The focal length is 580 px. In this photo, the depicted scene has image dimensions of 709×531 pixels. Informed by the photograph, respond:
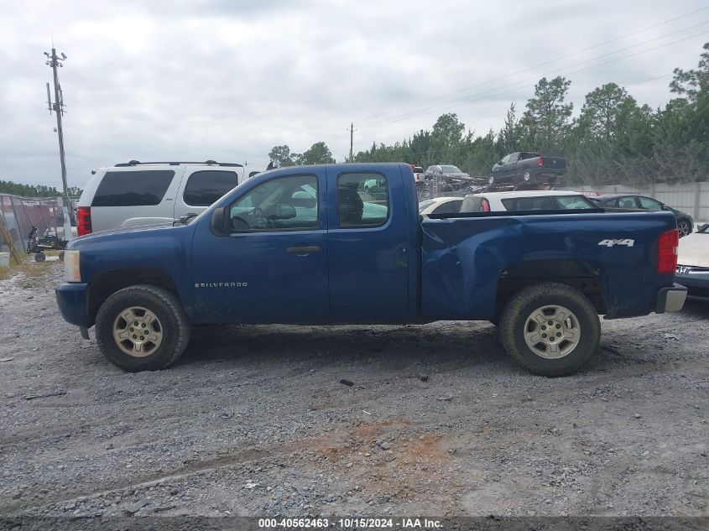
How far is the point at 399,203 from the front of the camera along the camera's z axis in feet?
17.6

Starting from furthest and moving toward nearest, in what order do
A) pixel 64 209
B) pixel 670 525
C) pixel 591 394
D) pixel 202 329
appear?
pixel 64 209
pixel 202 329
pixel 591 394
pixel 670 525

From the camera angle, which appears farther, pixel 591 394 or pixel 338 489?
pixel 591 394

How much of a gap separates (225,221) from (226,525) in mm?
3041

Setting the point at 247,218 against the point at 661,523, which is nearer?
the point at 661,523

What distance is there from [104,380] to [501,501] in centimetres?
381

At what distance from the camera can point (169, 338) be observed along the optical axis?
552 cm

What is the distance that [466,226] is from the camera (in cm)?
525

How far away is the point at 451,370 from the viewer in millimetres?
5496

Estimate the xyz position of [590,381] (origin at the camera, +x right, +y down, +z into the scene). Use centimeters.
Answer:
(208, 102, 515)

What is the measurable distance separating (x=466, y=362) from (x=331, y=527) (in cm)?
303

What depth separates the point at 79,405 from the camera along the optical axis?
476 centimetres

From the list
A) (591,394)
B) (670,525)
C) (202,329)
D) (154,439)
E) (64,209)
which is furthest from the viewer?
(64,209)

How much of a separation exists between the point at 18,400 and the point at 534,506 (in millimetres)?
4194

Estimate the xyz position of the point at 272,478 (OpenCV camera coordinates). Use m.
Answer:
(-0.49, 1.27, 3.49)

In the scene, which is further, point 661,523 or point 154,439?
point 154,439

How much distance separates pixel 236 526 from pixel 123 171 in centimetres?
760

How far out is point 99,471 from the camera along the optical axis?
3.62 meters

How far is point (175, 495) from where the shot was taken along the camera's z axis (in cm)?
331

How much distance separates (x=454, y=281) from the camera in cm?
529

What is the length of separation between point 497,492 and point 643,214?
3119mm

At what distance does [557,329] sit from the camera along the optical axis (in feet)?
17.3

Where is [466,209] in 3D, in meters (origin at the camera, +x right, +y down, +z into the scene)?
(2.11, -1.05, 10.93)
